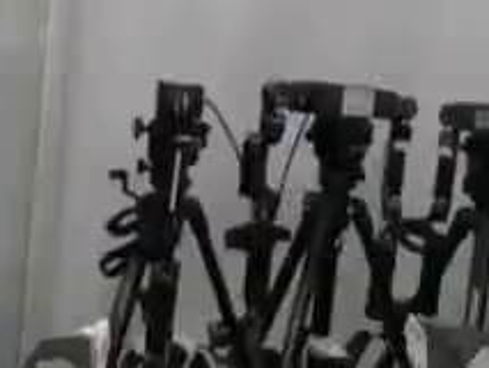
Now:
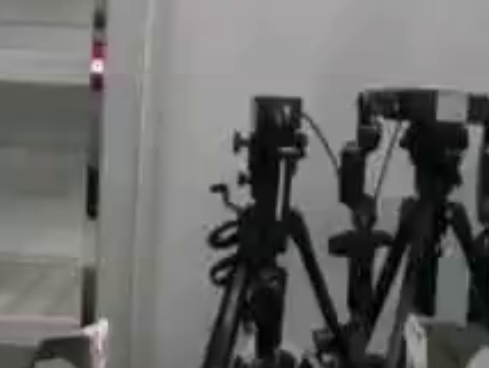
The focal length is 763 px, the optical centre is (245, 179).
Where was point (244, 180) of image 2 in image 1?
[143, 167]
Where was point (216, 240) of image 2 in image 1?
[115, 228]
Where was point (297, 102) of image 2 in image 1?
[197, 89]
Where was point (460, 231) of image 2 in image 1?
[362, 227]
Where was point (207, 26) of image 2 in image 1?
[116, 4]
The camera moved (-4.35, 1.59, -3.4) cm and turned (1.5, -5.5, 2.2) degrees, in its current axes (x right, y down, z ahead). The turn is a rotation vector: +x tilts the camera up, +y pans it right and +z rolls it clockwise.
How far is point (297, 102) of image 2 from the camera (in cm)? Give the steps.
In image 1: (197, 89)
Lens distortion: small
Corrected for the turn = (197, 89) rotated by (-1.5, 5.5, -2.2) degrees = (267, 110)
Shift in x = 267 - 297 = -30 px
Pixels from centre = 267 - 245 = 22 px
Depth = (focal length * move right - pixels from centre * move ahead) / shift = (763 * (-4.35) - 22 * (-3.4)) / (-30) = (-3319.05 - (-74.8)) / (-30) = -3244.25 / (-30) = 108.1 cm
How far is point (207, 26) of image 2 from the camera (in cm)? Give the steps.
In image 1: (116, 4)
Lens distortion: small
Corrected for the turn = (116, 4) rotated by (-1.5, 5.5, -2.2) degrees = (185, 30)
Shift in x = 185 - 207 = -22 px
Pixels from centre = 185 - 245 = -60 px
Depth = (focal length * move right - pixels from centre * move ahead) / shift = (763 * (-4.35) - (-60) * (-3.4)) / (-22) = (-3319.05 - 204) / (-22) = -3523.05 / (-22) = 160.1 cm
